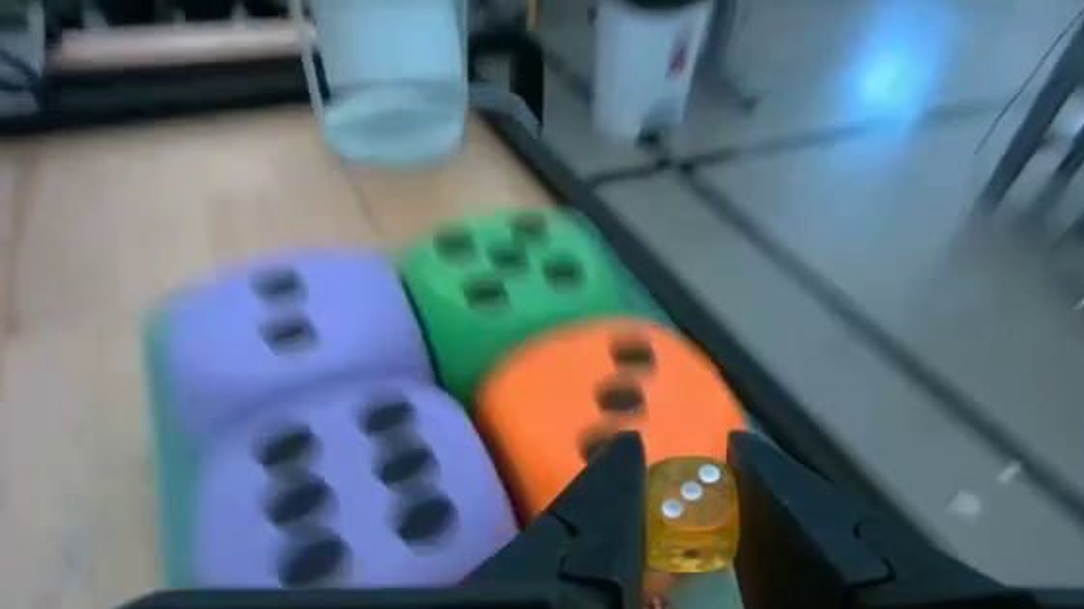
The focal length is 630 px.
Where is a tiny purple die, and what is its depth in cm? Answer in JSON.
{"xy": [354, 495], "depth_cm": 16.9}
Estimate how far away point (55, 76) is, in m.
0.426
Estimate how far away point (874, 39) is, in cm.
334.8
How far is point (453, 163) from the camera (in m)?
0.446
